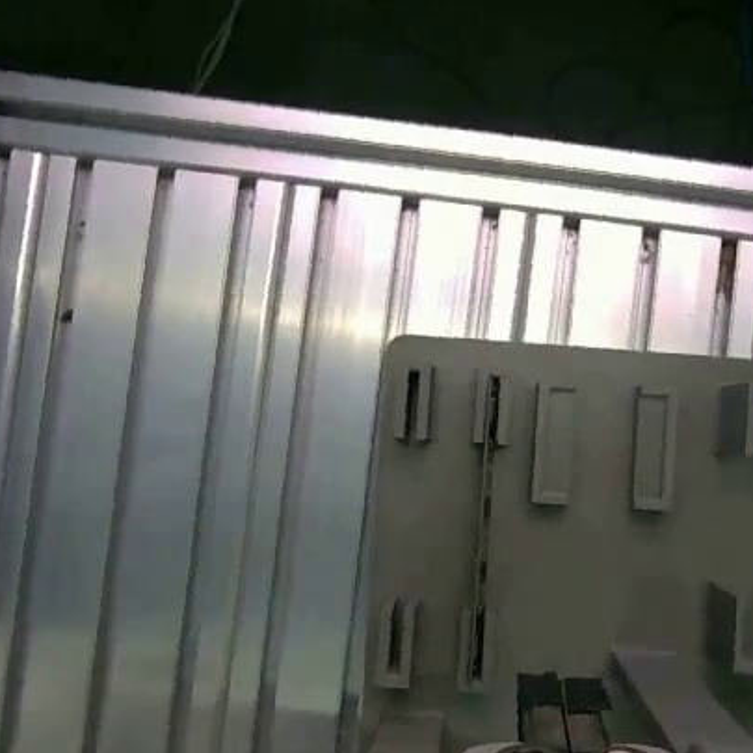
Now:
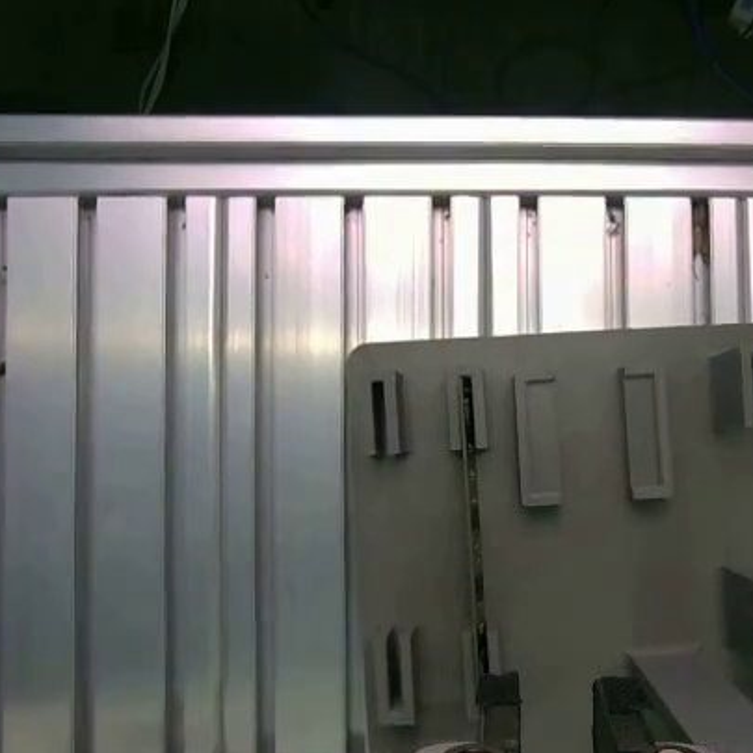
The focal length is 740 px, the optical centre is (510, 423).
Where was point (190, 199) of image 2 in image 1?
[261, 182]
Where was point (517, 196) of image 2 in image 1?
[562, 216]
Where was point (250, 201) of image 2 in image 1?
[315, 190]
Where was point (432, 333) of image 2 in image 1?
[467, 333]
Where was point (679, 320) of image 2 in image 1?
[696, 349]
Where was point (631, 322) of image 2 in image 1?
[652, 345]
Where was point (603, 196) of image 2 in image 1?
[641, 226]
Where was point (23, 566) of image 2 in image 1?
[65, 499]
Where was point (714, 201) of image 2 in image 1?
[743, 243]
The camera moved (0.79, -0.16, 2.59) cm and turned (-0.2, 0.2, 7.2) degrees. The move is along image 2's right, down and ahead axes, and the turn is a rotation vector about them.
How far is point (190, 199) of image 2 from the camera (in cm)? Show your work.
Same point in image 1: (261, 182)
Lens distortion: small
Without the rotation = (261, 182) rotated by (0.2, -0.2, -7.2) degrees = (229, 212)
Disparity in x = 229 - 190 = 39 px
Pixels from centre = 229 - 510 = -281 px
Depth = (focal length * move right - pixels from centre * move ahead) / disparity = (740 * 0.79 - (-281) * 2.59) / 39 = (584.6 - (-727.79)) / 39 = 1312.39 / 39 = 33.7 cm
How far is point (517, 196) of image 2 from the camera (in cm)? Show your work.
Same point in image 1: (562, 216)
Lens distortion: small
Without the rotation = (562, 216) rotated by (0.2, -0.2, -7.2) degrees = (533, 209)
Disparity in x = 533 - 517 = 16 px
Pixels from centre = 533 - 510 = 23 px
Depth = (focal length * move right - pixels from centre * move ahead) / disparity = (740 * 0.79 - 23 * 2.59) / 16 = (584.6 - 59.57) / 16 = 525.03 / 16 = 32.8 cm
